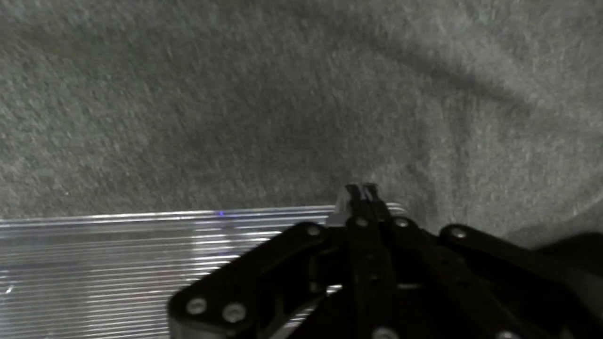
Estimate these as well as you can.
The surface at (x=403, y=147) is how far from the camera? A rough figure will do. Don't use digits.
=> eighteen centimetres
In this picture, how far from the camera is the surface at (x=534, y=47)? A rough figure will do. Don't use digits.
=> sixteen centimetres
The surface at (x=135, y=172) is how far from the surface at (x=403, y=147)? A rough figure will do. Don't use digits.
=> thirteen centimetres
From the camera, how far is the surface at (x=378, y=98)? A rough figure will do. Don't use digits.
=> sixteen centimetres
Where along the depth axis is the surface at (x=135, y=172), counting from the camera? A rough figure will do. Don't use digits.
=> sixteen centimetres
